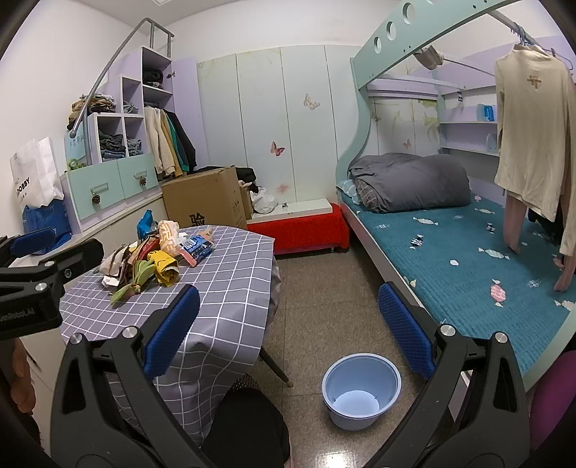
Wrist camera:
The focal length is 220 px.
The estimated depth of the spot at (x=445, y=266) from the camera is 2.3 ft.
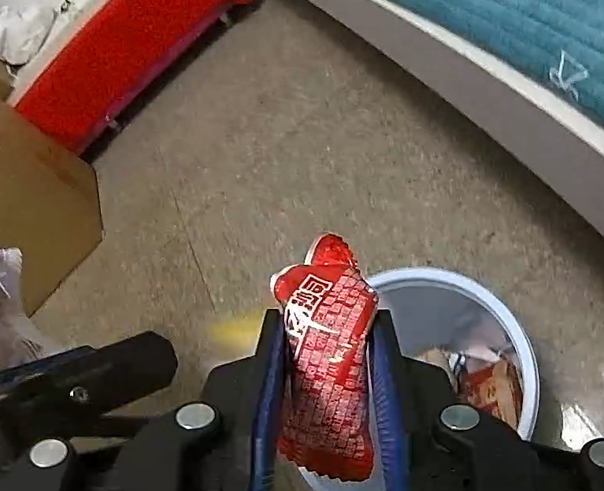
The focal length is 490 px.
The estimated depth of the spot at (x=305, y=89) from the camera is 3.6 ft.
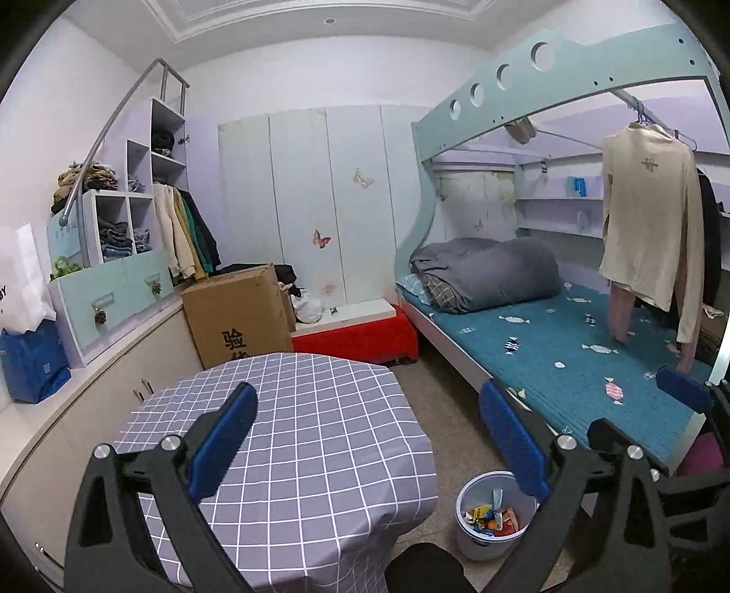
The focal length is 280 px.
The estimated depth of the spot at (x=510, y=434) from the camera is 0.3 ft.
